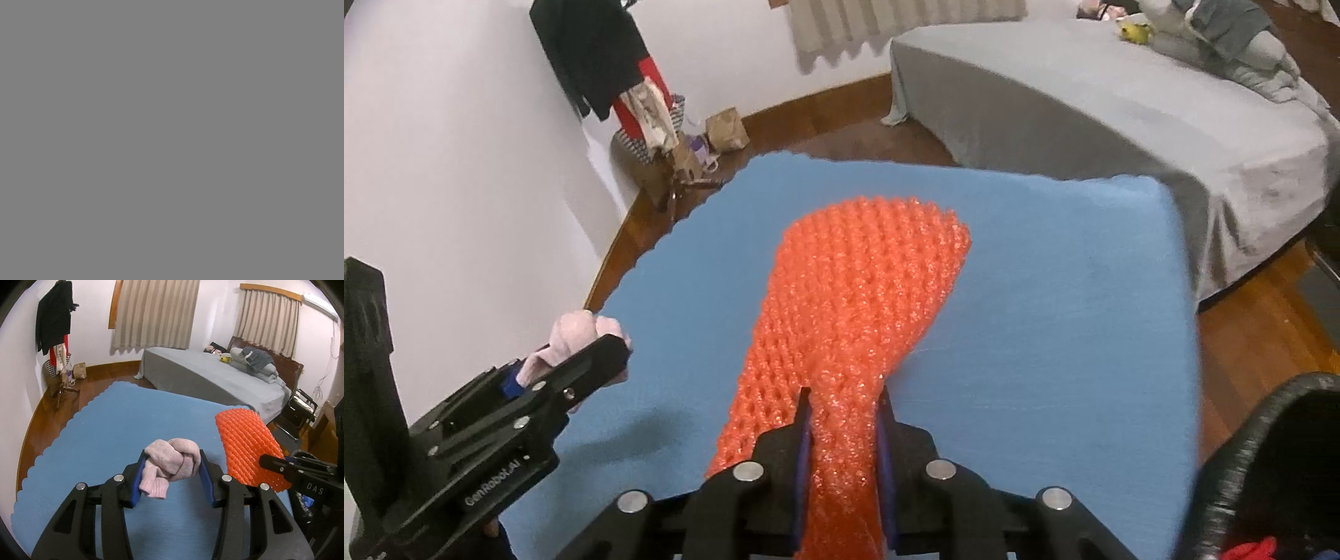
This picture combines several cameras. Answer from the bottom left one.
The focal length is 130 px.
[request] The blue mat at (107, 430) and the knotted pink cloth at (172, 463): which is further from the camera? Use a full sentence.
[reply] Between the blue mat at (107, 430) and the knotted pink cloth at (172, 463), the one lying at greater depth is the blue mat.
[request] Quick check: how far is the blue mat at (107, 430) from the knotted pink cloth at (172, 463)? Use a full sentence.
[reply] The distance of the blue mat at (107, 430) from the knotted pink cloth at (172, 463) is about 24.6 centimeters.
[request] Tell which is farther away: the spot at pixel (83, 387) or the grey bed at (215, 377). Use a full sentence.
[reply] Of the spot at pixel (83, 387) and the grey bed at (215, 377), the more distant from the viewpoint is the spot at pixel (83, 387).
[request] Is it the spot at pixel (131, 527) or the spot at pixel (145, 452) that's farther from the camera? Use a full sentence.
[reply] Between the spot at pixel (131, 527) and the spot at pixel (145, 452), the one lying at greater depth is the spot at pixel (131, 527).
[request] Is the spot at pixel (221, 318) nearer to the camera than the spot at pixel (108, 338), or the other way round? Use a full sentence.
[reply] Depth-wise, of the spot at pixel (108, 338) and the spot at pixel (221, 318), the nearer is the spot at pixel (108, 338).
